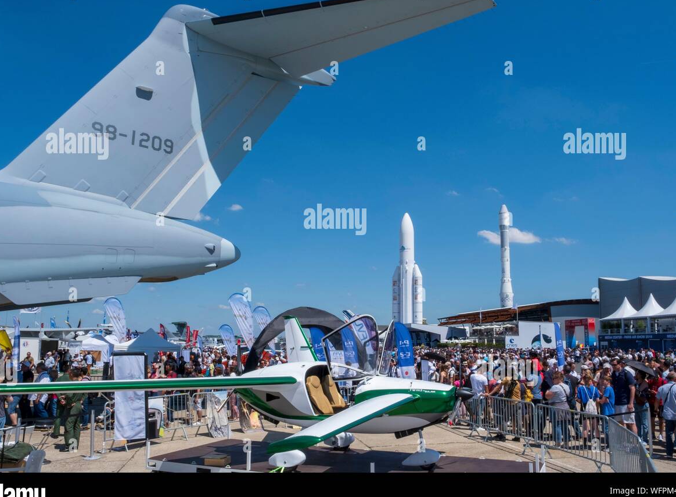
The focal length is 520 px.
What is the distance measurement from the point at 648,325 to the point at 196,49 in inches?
1815

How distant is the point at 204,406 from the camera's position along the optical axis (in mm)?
15188

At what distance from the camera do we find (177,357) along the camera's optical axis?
88.5 ft

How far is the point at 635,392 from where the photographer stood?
465 inches

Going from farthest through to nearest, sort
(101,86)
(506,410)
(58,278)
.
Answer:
1. (506,410)
2. (101,86)
3. (58,278)

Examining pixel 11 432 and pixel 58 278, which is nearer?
pixel 58 278

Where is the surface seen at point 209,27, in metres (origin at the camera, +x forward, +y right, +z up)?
(8.00, -1.98, 3.42)

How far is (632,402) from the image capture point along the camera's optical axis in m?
11.4

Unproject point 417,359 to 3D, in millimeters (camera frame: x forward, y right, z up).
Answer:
(34586, 5269, -7407)

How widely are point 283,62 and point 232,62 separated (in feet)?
2.79

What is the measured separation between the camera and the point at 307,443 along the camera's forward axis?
23.7ft

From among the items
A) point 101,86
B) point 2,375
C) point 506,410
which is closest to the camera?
point 101,86

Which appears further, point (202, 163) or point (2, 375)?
point (2, 375)

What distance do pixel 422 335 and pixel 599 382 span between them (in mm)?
61415

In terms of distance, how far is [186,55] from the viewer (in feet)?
26.3

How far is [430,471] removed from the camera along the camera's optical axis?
29.3 ft

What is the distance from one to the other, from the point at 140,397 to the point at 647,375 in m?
11.6

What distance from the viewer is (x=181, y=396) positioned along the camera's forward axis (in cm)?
1509

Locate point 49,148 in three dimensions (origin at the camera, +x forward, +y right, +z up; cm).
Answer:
(705, -393, 137)

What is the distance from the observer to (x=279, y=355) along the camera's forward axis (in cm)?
2713

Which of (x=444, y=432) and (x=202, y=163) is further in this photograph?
(x=444, y=432)

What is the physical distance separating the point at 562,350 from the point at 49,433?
20.4 meters

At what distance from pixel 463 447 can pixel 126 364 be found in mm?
7604
